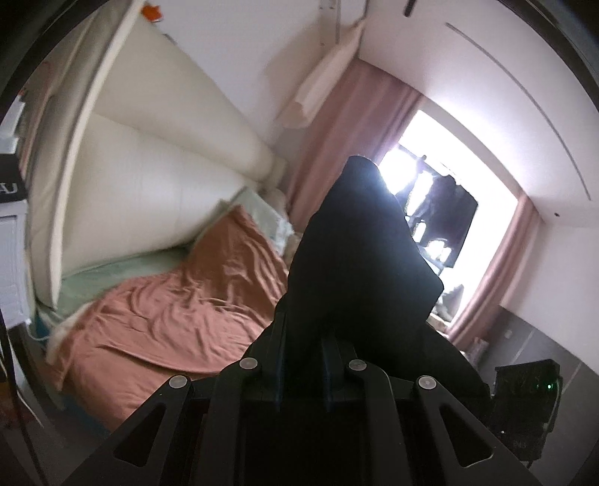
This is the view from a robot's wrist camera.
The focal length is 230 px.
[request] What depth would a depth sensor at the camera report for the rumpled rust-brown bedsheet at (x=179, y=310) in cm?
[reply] Close to 56.0 cm.
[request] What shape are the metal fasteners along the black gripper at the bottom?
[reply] They are round, like small discs.
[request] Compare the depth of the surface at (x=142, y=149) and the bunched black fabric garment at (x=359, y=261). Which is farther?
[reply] The surface at (x=142, y=149) is the farther one.
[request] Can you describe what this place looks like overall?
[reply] It looks like a bedroom, seen at a tilt, with a padded cream headboard and a bed covered in rumpled rust-coloured fabric. Pinkish curtains frame a bright window where dark clothing hangs. In the foreground, a black gripper is at the bottom with a bunched piece of black fabric rising above it.
